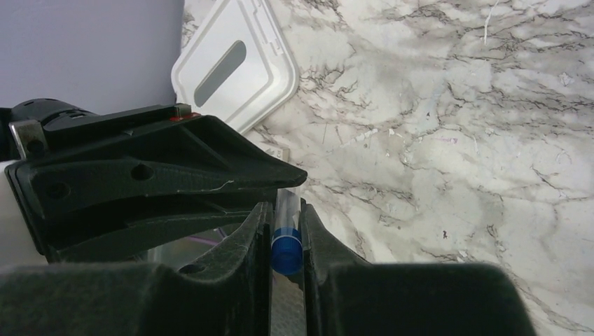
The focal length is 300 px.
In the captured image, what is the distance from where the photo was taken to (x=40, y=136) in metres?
0.13

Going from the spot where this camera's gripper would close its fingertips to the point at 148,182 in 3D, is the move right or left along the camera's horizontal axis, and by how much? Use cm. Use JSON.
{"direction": "left", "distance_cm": 6.7}

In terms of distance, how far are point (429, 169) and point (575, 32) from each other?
0.547 ft

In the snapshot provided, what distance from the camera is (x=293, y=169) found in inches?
6.79

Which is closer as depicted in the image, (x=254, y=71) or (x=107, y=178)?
(x=107, y=178)

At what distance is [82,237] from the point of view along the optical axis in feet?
0.46

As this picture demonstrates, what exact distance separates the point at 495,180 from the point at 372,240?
0.543ft

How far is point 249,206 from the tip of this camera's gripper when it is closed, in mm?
28

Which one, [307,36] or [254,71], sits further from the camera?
[254,71]

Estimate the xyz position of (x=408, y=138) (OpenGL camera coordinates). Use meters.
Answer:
(0.127, 0.035, -0.349)

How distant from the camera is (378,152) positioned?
0.38 m

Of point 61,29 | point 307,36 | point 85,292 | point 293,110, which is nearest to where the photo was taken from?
point 85,292

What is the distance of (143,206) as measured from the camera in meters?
0.16

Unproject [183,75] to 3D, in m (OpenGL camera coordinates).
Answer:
(-0.228, 0.187, -0.598)

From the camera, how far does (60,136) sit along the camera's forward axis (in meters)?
0.14

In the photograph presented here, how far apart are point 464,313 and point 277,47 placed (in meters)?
0.45

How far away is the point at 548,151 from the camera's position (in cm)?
26.9

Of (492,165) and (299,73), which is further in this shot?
(299,73)

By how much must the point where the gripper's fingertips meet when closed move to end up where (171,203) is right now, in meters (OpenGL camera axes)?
(-0.063, 0.001, -0.012)

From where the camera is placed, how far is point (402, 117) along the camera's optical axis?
350 millimetres

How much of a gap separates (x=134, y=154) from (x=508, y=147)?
0.32 m

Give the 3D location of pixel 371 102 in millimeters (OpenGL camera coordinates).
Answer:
(89, 82, -371)

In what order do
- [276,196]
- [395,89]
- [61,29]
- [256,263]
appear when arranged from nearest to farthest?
1. [256,263]
2. [276,196]
3. [395,89]
4. [61,29]

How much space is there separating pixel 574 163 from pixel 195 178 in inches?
12.18

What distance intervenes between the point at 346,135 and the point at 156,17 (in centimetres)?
47.4

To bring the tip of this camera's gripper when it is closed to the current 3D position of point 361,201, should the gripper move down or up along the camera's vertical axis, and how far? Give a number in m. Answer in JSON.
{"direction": "down", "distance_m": 0.024}

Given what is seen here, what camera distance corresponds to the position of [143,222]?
15.2 cm
